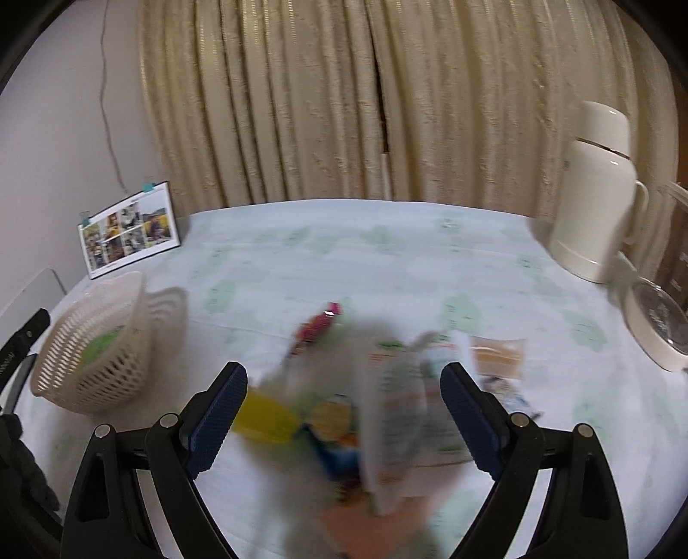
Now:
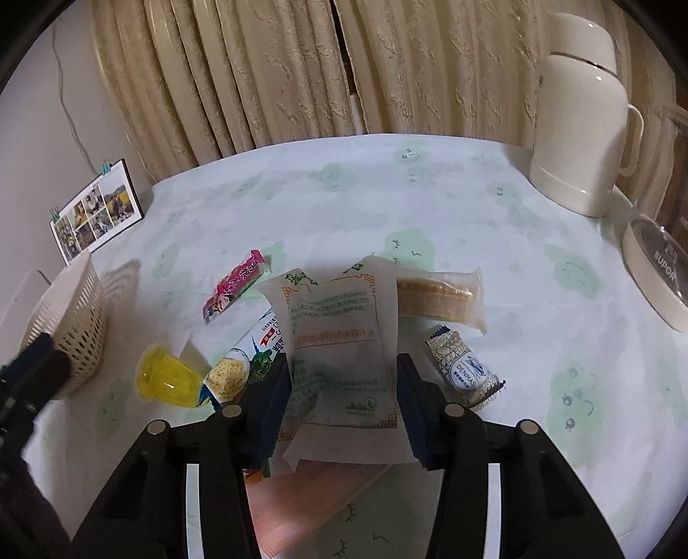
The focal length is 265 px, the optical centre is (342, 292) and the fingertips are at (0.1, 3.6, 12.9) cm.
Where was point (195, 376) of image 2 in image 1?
[289, 414]
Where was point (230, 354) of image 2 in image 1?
[333, 399]
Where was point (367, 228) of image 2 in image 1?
[423, 292]
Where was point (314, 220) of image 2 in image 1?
[375, 280]
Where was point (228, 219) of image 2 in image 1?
[287, 267]
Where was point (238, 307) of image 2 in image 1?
[317, 353]
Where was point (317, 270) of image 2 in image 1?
[387, 327]
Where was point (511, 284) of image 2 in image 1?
[540, 343]
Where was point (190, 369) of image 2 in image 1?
[282, 407]
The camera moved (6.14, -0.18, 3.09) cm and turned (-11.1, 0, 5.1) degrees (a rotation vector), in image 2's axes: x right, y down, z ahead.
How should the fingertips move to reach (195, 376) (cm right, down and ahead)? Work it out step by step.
Same point in image 1: (289, 414)
Lens distortion: too large to triangulate
Depth by eye ≈ 14.2 cm
Right of the camera ≈ -9.2 cm
Down from the camera ≈ 5.3 cm
Offset = (right, down, depth) − fingertips = (-9.2, 5.3, 14.2) − (0.1, 3.6, 12.9) = (-9.3, 1.7, 1.3) cm
Is that point where the fingertips would close? no
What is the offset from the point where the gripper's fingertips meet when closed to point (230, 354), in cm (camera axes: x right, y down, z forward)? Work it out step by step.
Same point in image 1: (333, 399)
Lens distortion: too large to triangulate
Depth by eye ≈ 14.1 cm
Right of the camera ≈ -6.5 cm
Down from the camera ≈ 3.6 cm
Offset = (right, down, depth) − fingertips = (-6.5, 3.6, 14.1) − (0.1, 3.6, 12.9) = (-6.6, 0.0, 1.2) cm
Is that point where the fingertips would close? no
